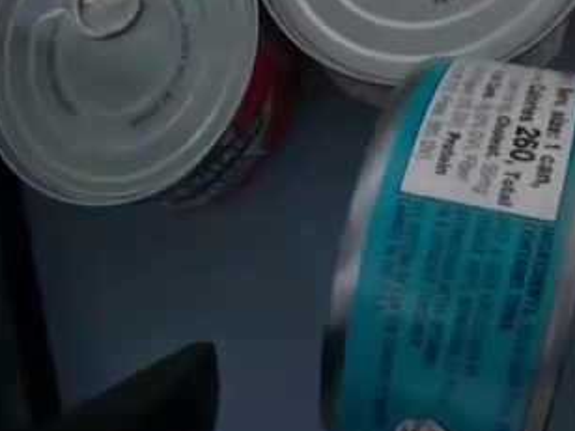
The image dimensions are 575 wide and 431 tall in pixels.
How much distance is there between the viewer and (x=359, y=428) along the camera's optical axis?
0.322 feet

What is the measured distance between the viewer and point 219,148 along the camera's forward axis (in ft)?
0.519

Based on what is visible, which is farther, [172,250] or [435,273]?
[172,250]

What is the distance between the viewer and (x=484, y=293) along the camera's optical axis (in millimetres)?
87

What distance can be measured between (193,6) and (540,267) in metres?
0.116

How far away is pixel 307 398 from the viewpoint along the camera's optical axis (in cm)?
17.3

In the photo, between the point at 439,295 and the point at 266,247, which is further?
the point at 266,247

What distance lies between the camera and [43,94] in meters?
0.174

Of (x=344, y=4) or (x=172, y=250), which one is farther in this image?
(x=172, y=250)

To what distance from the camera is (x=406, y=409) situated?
93 millimetres

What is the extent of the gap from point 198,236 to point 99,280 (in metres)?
0.037

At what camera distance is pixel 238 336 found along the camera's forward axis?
0.182m

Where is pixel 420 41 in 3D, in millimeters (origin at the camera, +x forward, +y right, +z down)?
(144, 32, -41)

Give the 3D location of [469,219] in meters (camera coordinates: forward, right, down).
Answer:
(0.090, 0.028, 0.001)

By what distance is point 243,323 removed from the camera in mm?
181

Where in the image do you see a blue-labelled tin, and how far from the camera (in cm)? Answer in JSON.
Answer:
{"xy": [463, 286], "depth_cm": 8.9}

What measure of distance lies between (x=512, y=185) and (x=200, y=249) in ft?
0.381

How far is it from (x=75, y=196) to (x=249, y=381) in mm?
71
